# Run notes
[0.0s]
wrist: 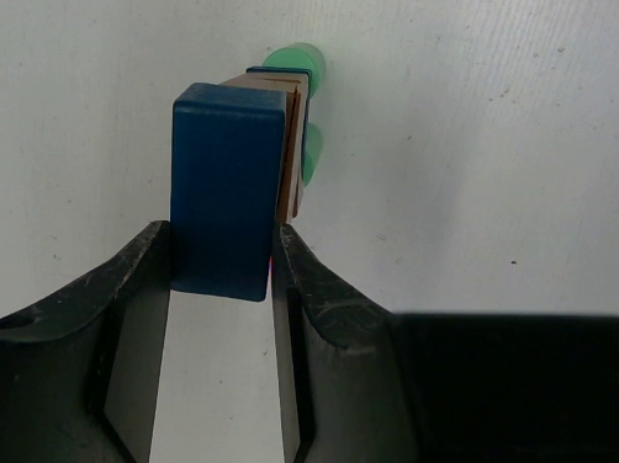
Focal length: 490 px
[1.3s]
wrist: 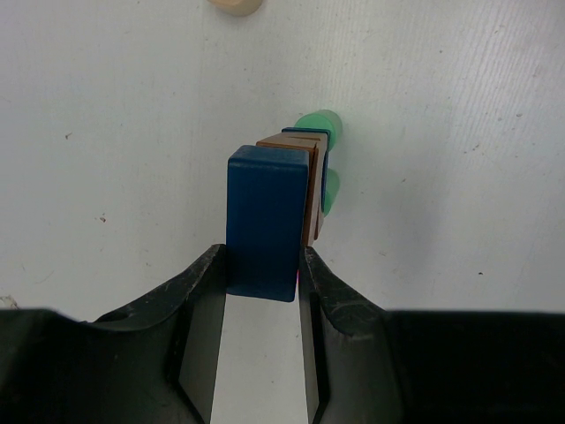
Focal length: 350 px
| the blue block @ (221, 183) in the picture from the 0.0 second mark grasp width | 3.0 centimeters |
